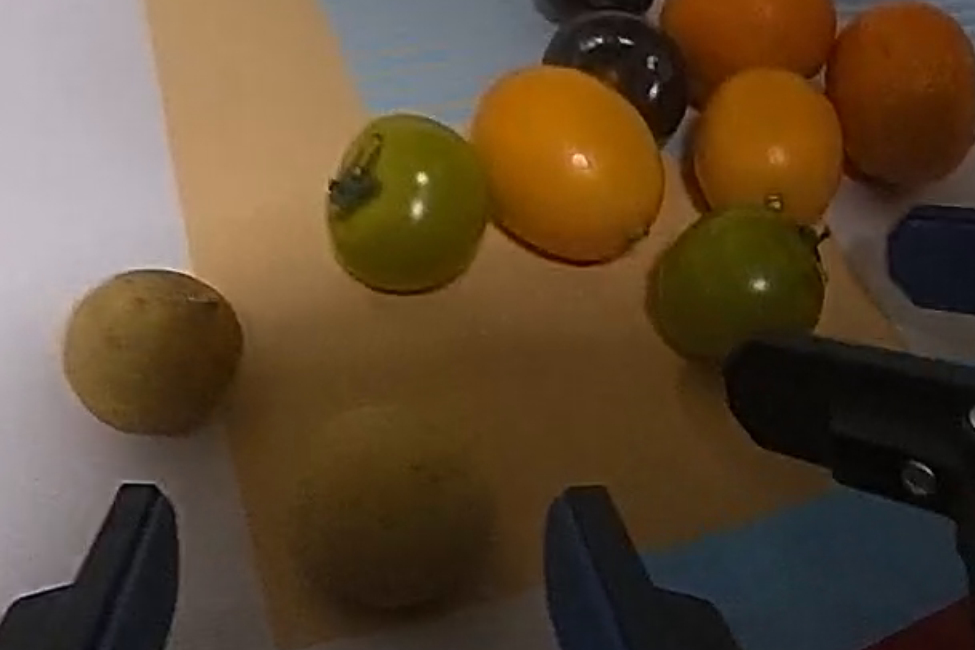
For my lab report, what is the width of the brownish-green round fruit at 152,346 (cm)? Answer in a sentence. The span of the brownish-green round fruit at 152,346 from edge to edge is 2.6 centimeters.
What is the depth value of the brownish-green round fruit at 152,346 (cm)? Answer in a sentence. The brownish-green round fruit at 152,346 has a depth from the camera of 13.7 centimeters.
